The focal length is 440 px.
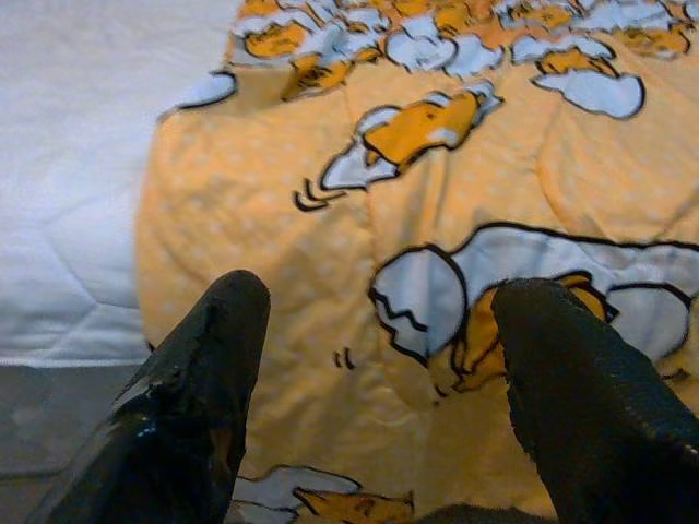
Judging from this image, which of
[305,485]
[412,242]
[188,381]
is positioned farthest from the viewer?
[305,485]

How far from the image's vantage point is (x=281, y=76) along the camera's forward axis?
512 millimetres

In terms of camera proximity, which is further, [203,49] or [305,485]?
[203,49]

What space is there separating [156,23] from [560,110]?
0.744m

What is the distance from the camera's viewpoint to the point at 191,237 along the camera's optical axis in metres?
0.374

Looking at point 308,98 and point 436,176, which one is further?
point 308,98

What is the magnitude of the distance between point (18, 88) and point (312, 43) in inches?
16.36

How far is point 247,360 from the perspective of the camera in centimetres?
8.1

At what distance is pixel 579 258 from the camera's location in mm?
377

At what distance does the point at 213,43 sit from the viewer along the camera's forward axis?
72.6 cm

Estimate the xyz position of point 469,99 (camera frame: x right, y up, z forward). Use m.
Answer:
(0.131, 0.171, 0.471)

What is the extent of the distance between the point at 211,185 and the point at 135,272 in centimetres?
10.0

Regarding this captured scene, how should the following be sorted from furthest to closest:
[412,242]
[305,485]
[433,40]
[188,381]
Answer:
[433,40]
[305,485]
[412,242]
[188,381]

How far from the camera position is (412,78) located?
1.814 ft

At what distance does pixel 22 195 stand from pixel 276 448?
0.356 meters

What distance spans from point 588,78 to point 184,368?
61.7 centimetres

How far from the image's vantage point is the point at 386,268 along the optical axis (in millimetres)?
370

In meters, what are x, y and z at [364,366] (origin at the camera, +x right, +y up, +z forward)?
(0.015, -0.096, 0.393)

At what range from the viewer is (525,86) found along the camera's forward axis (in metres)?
0.518

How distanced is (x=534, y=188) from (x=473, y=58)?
289mm

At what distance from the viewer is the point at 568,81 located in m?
0.529

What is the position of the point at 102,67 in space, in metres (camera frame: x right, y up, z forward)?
(-0.373, 0.292, 0.669)

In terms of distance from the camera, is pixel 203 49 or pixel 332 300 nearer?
pixel 332 300
